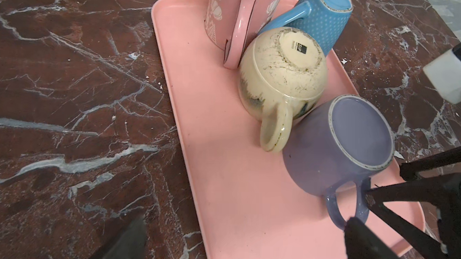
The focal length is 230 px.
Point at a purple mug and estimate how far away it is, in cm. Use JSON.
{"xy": [339, 146], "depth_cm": 20.7}
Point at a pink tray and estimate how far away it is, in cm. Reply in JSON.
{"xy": [239, 216], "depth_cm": 23.5}
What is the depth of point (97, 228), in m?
0.20
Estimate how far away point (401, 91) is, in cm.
41.0
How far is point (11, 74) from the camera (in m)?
0.23
